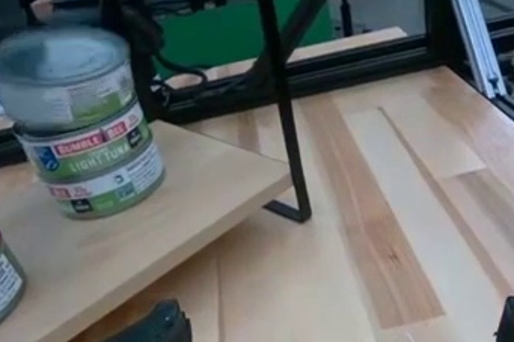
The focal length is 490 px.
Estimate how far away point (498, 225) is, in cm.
33.0
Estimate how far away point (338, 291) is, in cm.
30.7
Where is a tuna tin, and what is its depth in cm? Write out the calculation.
Position in the image: (58, 70)
Edge pixels: (52, 29), (67, 130)
Span in pixels = sqrt((67 - 52)^2 + (130 - 29)^2) = 102 px
Real span ≈ 6.4 cm
Depth = focal length * real span / span in pixels = 490 * 6.4 / 102 = 30.7 cm
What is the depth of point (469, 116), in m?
0.460
